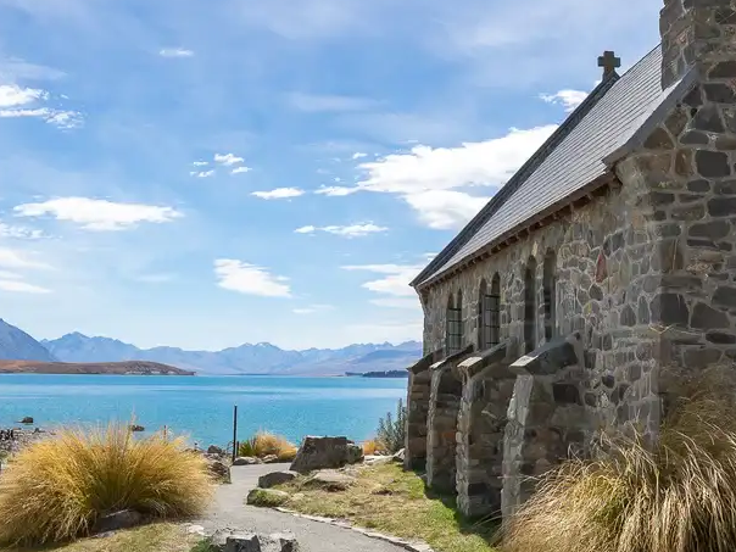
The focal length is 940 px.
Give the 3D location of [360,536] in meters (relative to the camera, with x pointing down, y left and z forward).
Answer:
(3.84, 0.09, 14.39)

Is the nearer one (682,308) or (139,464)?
(682,308)

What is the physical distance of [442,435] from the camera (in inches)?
724

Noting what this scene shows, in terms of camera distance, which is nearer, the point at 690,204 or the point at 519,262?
the point at 690,204

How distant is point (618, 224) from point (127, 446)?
8419mm

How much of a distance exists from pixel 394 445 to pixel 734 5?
19715 millimetres

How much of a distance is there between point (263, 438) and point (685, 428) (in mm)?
23126

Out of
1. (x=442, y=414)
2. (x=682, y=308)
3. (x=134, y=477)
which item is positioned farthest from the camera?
(x=442, y=414)

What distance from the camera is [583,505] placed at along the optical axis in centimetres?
849

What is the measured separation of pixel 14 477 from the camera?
14.6 meters

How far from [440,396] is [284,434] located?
55.4 metres

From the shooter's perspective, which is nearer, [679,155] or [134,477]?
[679,155]

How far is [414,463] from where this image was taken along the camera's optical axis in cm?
2180

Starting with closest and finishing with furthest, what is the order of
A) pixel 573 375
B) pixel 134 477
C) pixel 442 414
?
1. pixel 573 375
2. pixel 134 477
3. pixel 442 414

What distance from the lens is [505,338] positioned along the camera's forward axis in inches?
706

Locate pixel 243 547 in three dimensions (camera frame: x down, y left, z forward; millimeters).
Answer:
(3171, 1444, 11532)

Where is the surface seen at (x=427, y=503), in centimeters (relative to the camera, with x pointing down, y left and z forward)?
(390, -104, 1659)

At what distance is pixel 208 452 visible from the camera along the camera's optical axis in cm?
3041

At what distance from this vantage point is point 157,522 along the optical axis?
576 inches

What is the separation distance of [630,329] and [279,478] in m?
11.5

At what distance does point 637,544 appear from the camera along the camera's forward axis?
7695 millimetres

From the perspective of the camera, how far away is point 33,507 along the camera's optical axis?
546 inches

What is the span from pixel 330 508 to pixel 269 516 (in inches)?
43.0
